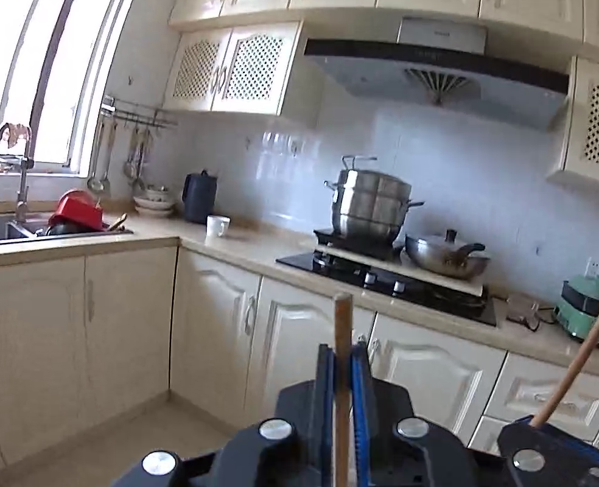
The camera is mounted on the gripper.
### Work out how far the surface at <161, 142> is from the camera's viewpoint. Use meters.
1.906 meters

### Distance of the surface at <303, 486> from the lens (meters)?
0.066 meters

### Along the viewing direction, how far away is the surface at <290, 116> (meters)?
1.574 meters

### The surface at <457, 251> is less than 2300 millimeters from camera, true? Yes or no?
Yes

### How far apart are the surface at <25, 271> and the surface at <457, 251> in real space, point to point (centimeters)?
128.9 centimeters

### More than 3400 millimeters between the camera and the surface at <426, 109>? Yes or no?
No

